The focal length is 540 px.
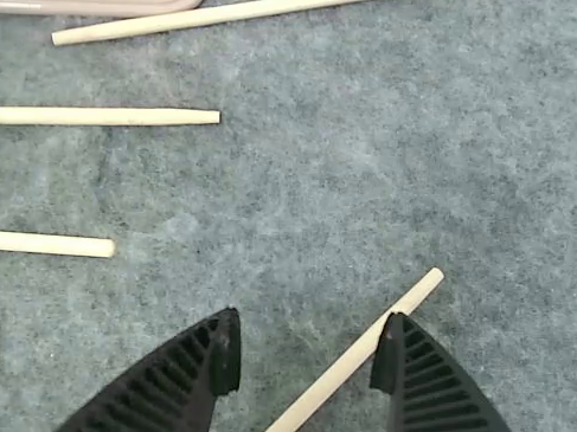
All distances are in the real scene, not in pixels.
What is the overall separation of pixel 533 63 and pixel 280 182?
10.3cm

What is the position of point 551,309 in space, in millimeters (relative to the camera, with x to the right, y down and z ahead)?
(80, 29, 168)

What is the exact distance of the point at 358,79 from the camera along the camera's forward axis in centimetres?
18.9

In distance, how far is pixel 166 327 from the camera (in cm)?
15.6

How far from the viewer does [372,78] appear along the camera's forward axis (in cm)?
19.0

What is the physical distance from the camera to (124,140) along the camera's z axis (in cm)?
17.3

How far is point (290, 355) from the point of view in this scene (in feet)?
0.519

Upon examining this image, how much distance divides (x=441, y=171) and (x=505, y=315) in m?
0.050

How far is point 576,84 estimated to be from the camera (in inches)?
7.84

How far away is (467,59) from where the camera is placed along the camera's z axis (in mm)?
197

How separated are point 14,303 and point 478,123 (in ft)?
0.523

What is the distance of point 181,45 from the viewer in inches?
7.28

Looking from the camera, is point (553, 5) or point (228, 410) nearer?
point (228, 410)

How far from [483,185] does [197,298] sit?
100 mm

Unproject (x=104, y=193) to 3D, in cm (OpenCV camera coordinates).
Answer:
(-5.7, -0.7, 16.6)

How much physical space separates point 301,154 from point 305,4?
2.23 inches

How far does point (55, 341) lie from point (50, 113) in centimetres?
7.3

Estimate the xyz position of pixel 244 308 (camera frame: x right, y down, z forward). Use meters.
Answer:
(-0.013, 0.028, 0.161)

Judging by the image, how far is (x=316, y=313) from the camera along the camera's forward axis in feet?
0.535
